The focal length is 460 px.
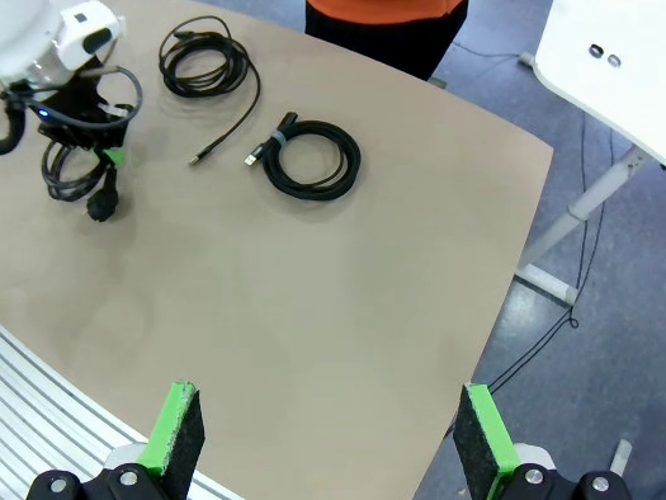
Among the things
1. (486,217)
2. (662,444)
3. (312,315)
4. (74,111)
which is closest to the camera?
(74,111)

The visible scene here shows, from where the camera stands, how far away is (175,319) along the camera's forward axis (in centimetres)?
51.1

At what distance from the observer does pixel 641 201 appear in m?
1.599

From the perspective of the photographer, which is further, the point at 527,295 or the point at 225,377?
the point at 527,295

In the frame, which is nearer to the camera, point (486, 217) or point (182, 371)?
point (182, 371)

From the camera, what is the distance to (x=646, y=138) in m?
0.663

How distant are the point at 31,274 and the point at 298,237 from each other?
363mm

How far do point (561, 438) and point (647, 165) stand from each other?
1.217m

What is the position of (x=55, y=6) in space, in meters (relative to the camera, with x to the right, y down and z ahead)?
(-0.249, -0.227, 0.326)

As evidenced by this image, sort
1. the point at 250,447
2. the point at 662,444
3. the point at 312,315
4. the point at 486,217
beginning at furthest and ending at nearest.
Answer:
the point at 662,444 > the point at 486,217 > the point at 312,315 > the point at 250,447

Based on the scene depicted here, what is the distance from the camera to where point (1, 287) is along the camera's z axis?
0.514 m

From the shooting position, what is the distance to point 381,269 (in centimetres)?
54.1

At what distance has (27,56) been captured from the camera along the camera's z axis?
31.5 centimetres

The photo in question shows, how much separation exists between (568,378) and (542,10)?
1781 mm

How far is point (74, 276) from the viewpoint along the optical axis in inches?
20.62

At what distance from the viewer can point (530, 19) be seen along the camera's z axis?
6.371 ft

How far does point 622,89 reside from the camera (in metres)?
0.694

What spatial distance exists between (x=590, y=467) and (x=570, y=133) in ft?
4.219

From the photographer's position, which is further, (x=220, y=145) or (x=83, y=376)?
(x=220, y=145)

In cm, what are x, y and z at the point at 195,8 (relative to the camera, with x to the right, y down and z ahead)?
(-23.0, -41.9, 69.7)

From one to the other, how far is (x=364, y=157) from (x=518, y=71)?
1.583 meters

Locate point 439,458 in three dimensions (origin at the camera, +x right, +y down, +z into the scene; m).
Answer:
(0.339, 0.648, 1.319)

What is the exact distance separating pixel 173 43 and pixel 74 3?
225 mm
